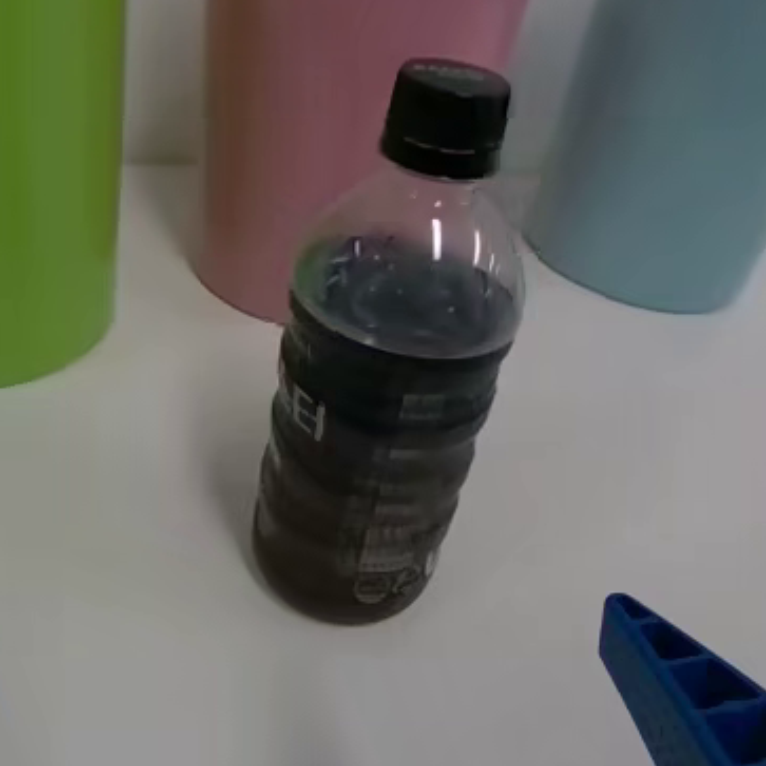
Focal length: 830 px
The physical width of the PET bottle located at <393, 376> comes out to 6 cm.
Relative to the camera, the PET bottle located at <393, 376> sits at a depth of 23 cm.
